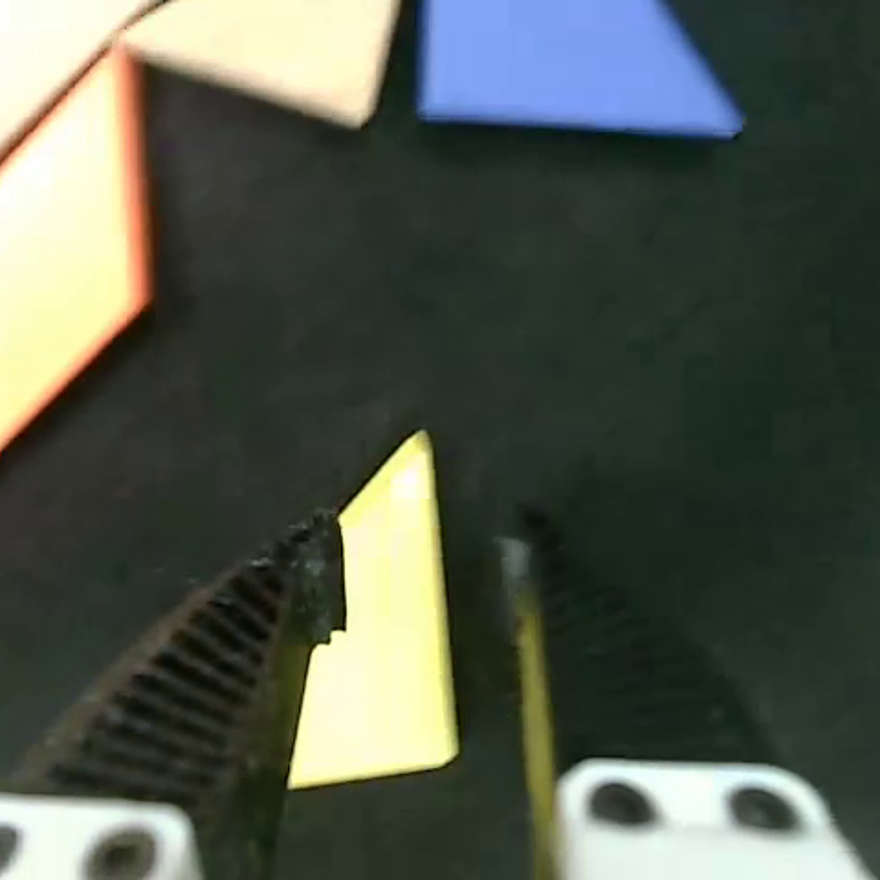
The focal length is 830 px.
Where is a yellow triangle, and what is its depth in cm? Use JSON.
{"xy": [385, 633], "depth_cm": 15.8}
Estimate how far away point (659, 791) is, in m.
0.078
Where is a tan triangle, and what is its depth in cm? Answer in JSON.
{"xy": [283, 44], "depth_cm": 11.7}
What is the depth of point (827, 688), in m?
0.197
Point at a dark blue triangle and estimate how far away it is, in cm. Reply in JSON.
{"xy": [567, 63], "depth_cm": 12.3}
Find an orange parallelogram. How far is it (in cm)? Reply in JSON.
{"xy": [8, 338], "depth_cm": 12.3}
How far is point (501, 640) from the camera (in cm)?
16.9
